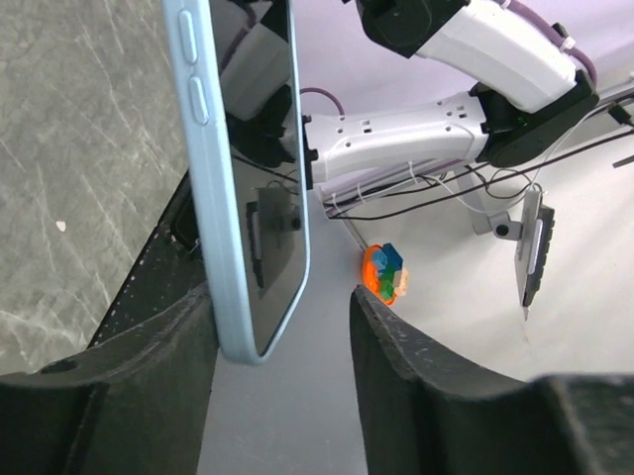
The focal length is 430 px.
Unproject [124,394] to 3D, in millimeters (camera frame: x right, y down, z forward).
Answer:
(-30, 25, 65)

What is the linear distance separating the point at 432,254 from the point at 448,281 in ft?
0.438

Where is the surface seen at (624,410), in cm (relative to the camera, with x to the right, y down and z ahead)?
(2.3, 1.3, 3.3)

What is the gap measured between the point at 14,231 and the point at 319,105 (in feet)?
1.783

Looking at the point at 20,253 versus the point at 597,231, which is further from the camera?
the point at 597,231

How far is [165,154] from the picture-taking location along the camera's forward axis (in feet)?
1.612

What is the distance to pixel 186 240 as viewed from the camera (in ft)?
1.520

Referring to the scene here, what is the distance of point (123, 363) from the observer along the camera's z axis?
76mm

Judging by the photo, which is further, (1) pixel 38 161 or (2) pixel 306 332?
(2) pixel 306 332

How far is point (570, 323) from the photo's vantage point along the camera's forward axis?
4.539 feet

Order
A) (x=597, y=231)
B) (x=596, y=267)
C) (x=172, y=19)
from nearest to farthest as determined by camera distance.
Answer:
(x=172, y=19) → (x=597, y=231) → (x=596, y=267)

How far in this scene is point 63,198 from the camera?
0.357 meters

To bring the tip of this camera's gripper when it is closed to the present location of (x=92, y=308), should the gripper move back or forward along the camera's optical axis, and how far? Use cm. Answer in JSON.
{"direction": "forward", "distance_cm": 20.0}

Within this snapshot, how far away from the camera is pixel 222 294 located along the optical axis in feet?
0.398

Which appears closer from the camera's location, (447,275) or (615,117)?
(615,117)

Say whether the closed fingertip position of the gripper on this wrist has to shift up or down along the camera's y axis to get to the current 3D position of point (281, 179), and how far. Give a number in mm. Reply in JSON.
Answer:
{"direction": "up", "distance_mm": 41}

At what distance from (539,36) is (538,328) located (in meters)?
1.267

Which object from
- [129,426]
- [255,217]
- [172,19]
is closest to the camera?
[129,426]

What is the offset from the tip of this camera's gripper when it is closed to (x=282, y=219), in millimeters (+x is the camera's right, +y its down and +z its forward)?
(-3, -26, 18)

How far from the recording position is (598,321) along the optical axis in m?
1.357

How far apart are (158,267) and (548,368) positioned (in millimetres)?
1604

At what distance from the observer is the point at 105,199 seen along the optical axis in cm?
39.6

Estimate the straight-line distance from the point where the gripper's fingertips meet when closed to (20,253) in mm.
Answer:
267

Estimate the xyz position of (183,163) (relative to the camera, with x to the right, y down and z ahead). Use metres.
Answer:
(-0.163, -0.090, 0.515)

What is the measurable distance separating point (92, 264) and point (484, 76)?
37.6cm

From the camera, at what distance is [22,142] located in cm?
34.0
